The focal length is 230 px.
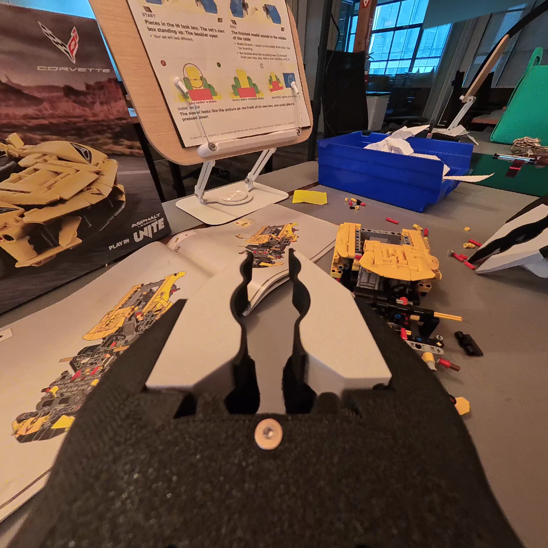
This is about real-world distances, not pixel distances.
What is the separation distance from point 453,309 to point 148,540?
330 mm

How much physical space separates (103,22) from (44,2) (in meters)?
4.273

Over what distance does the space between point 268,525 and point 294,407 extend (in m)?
0.167

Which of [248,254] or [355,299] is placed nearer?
[355,299]

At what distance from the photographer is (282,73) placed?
1.389ft

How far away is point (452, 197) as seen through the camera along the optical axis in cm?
54.1

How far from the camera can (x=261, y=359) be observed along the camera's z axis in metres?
0.223

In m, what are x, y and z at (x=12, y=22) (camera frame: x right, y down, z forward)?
(-0.239, -0.230, 0.211)

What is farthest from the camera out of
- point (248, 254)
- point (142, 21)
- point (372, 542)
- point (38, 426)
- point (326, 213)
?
point (326, 213)

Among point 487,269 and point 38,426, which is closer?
point 38,426

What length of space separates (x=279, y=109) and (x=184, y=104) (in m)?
0.182

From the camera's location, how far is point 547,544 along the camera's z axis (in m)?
0.132

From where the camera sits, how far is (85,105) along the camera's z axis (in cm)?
26.7

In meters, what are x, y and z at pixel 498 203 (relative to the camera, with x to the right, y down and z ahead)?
(0.500, -0.158, 0.513)

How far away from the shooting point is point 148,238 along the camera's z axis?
1.235 feet

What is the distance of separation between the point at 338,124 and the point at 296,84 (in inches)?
39.72

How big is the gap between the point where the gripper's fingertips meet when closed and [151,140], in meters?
0.282

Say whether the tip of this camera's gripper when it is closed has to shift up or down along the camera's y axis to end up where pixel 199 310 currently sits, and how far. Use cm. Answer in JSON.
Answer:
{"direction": "down", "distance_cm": 2.8}

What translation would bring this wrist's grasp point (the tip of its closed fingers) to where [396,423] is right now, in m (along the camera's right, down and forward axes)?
(0.029, 0.050, -0.097)

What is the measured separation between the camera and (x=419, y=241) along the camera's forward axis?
0.984ft

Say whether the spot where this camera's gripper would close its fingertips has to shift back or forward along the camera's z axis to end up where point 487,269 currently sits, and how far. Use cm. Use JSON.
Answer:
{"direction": "forward", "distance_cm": 15.5}

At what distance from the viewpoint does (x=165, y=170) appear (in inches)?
104.84

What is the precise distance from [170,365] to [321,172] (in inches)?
24.37

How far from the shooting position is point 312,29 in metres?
4.176

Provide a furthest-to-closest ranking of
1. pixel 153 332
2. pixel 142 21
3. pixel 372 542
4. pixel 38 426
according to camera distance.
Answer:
pixel 142 21 > pixel 38 426 > pixel 153 332 > pixel 372 542

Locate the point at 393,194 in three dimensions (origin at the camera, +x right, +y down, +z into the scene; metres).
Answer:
(0.256, -0.170, 0.492)
